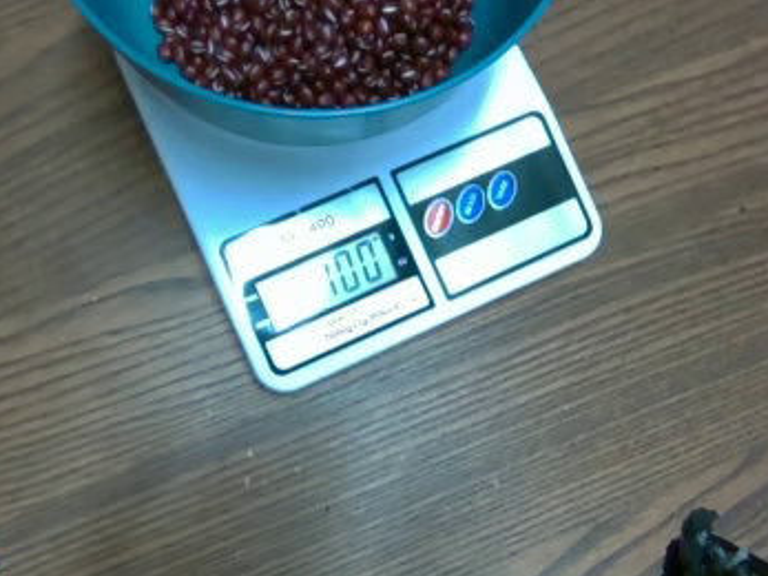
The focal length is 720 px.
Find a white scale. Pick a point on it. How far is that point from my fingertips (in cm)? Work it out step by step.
Where the fingertips would meet: pixel (326, 565), depth ~ 9.5 cm
White scale: pixel (366, 238), depth ~ 28.2 cm
Forward = object depth - fingertip depth = 28.2 - 9.5 = 18.7 cm
Right of the fingertips ~ 1.3 cm
Down from the fingertips ~ -6.2 cm
Total distance = sqrt(forward**2 + right**2 + down**2) = sqrt(18.7**2 + 1.3**2 + (-6.2)**2) = 19.7 cm
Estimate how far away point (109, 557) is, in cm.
27.3
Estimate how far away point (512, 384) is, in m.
0.295
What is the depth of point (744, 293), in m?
0.308
